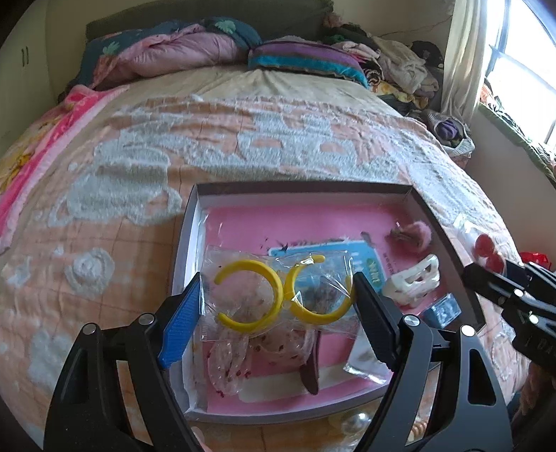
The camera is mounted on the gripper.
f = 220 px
Q: Would the spot at column 332, row 242 be more than 18 centimeters from the camera in this shot? Return a boolean.
A: true
Q: I'd like the distance from the camera to the spot at column 378, row 280.
A: about 20.9 centimeters
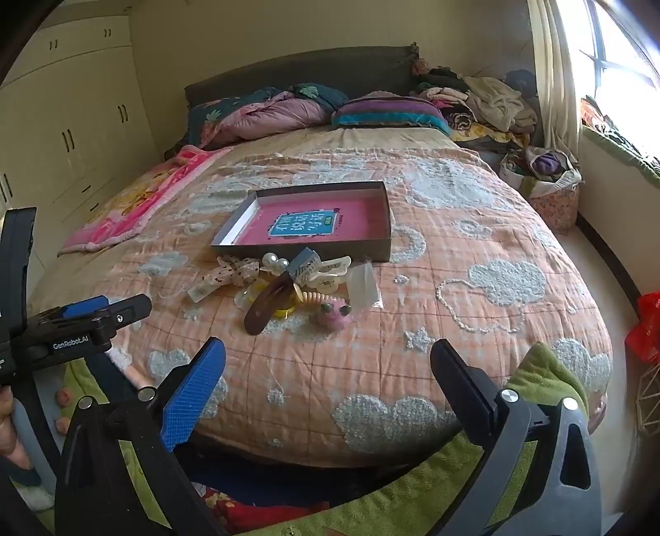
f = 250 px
Q: Would the spot at column 346, row 300 be more than 70 centimeters from the camera in this shot? Return a boolean.
A: false
Q: I'd like the distance from the camera to the spot at column 414, row 351.
A: about 26.5 centimeters
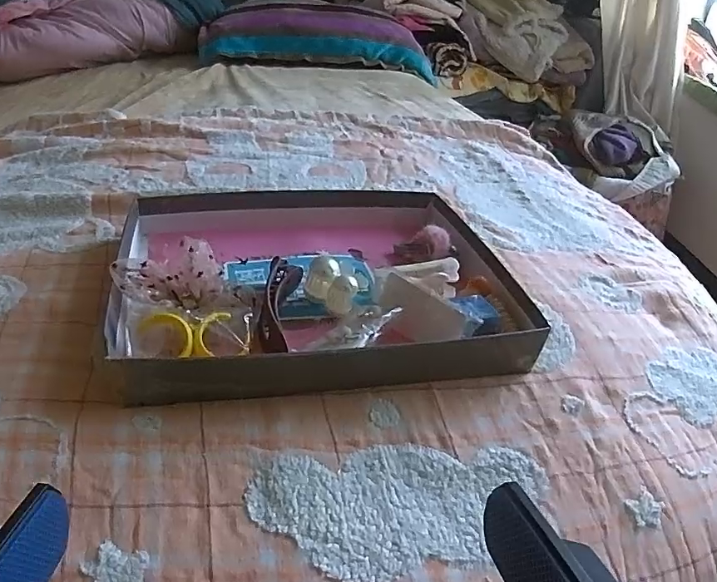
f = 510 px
Q: Would the spot at column 514, row 569 be more than 20 centimeters from the camera in this shot? Return a boolean.
A: false
Q: I'd like the distance from the camera to the spot at column 328, row 510.
A: about 25.5 centimeters
